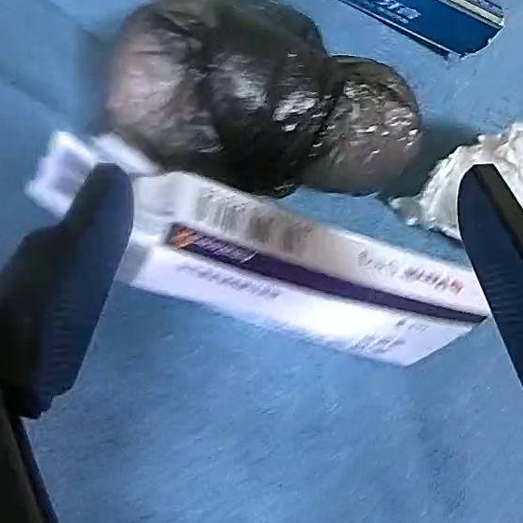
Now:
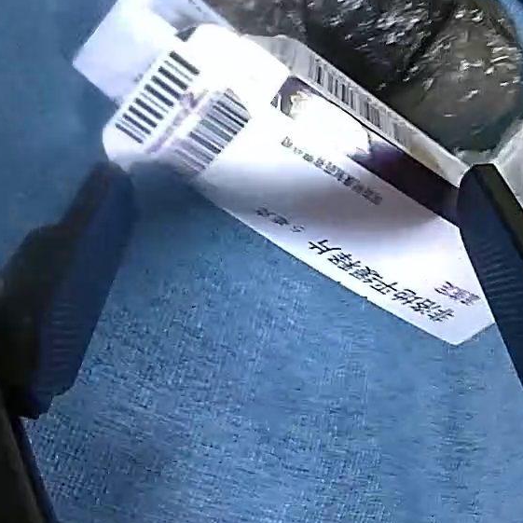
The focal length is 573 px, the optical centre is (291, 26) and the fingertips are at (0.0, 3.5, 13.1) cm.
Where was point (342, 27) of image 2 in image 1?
[248, 126]
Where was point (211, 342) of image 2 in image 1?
[178, 384]
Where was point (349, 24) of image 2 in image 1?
[252, 123]
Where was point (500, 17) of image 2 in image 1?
[391, 83]
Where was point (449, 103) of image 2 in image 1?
[355, 165]
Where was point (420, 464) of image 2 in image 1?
[398, 471]
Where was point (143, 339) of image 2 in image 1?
[115, 388]
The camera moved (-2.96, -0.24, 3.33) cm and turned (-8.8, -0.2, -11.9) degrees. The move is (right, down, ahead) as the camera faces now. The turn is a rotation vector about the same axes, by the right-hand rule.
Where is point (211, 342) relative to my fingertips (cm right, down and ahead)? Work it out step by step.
Match in image 1: (178, 384)
Lens distortion: too large to triangulate
Estimated depth ≈ 11.8 cm
Right of the camera ≈ -1.9 cm
Down from the camera ≈ 7.4 cm
From the fingertips = (right, down, depth) − fingertips = (-1.9, 7.4, 11.8) − (0.0, 3.5, 13.1) = (-1.9, 3.9, -1.3) cm
Between the fingers? no
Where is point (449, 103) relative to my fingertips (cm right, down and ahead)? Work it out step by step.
Match in image 1: (355, 165)
Lens distortion: small
Corrected for the turn = (355, 165) rotated by (8.8, 0.2, 11.9) degrees = (335, 85)
Parallax in x = 335 − 449 = -114 px
Pixels from centre = 335 − 291 = 44 px
Depth = (focal length × move right − pixels from centre × move ahead) ÷ parallax = (573 × (-2.96) − 44 × 3.33) ÷ (-114) = (-1696.08 − 146.52) ÷ (-114) = -1842.6 ÷ (-114) = 16.2 cm
Right of the camera = (x − centre x) × depth ÷ focal length = (449 − 291) × 16.2 ÷ 573 = 4.5 cm
Down from the camera = (y − centre y) × depth ÷ focal length = (103 − 26) × 16.2 ÷ 573 = 2.2 cm
From the fingertips = (right, down, depth) − fingertips = (4.5, 2.2, 16.2) − (0.0, 3.5, 13.1) = (4.5, -1.3, 3.1) cm
Between the fingers? no
